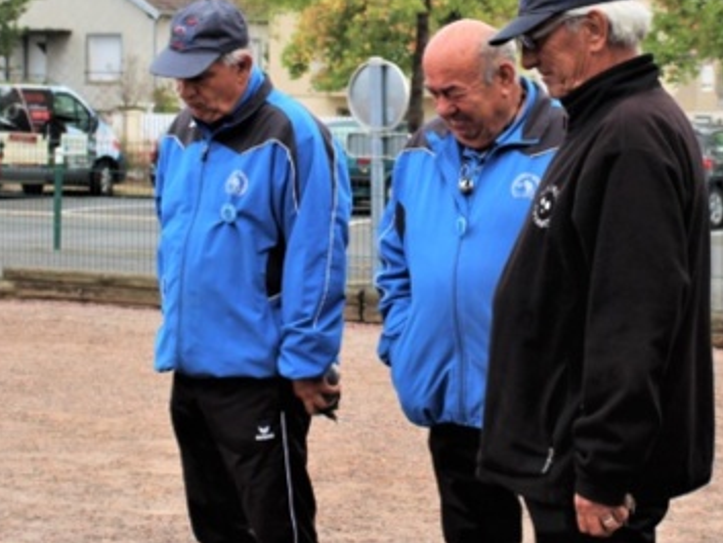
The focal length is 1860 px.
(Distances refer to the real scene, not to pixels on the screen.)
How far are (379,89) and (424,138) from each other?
11.5 meters

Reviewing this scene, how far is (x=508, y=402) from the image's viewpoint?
389 centimetres

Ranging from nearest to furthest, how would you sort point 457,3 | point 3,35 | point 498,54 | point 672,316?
point 672,316
point 498,54
point 457,3
point 3,35

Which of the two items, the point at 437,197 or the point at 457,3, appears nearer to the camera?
the point at 437,197

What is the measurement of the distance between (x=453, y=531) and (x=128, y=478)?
3.84 metres

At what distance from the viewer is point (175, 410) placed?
532 cm

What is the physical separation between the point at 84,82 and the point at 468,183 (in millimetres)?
54954

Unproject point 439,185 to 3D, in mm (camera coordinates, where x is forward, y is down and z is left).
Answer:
(4927, -227, -205)

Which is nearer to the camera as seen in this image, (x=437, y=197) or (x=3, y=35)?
(x=437, y=197)

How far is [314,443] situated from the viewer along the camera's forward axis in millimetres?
9497

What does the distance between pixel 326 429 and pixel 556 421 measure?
6.19 metres

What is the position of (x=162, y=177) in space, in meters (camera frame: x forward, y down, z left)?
(5.42, -0.28, 0.58)

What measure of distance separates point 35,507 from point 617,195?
4770 millimetres

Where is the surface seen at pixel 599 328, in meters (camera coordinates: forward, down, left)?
(3.64, 0.11, -0.46)

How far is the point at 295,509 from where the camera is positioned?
513cm

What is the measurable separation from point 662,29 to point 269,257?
3543 cm

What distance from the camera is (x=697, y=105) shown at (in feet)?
242

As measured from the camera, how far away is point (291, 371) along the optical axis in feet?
16.5

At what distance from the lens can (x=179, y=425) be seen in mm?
5325

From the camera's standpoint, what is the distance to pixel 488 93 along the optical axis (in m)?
4.77

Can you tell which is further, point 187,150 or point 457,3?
point 457,3

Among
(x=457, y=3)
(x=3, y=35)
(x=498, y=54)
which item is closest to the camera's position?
(x=498, y=54)

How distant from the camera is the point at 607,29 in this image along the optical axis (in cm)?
382
